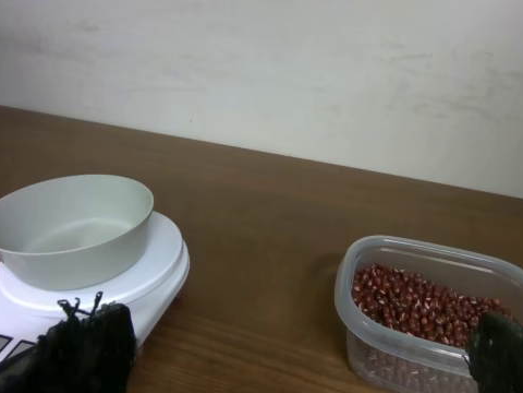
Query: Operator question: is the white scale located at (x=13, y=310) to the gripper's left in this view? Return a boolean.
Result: True
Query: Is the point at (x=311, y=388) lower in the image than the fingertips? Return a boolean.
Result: True
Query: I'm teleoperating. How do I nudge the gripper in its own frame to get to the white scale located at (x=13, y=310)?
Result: 22.4 cm to the left, 11.9 cm down and 13.2 cm forward
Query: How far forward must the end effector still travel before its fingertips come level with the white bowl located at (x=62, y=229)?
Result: 20.7 cm
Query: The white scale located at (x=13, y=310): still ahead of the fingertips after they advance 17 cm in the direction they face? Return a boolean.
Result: False
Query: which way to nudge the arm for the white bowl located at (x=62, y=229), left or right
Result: Left
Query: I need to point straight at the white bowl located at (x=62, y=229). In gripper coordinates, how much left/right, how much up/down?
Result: 22.7 cm to the left and 9.2 cm down
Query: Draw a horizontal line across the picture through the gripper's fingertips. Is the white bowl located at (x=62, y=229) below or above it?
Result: Above
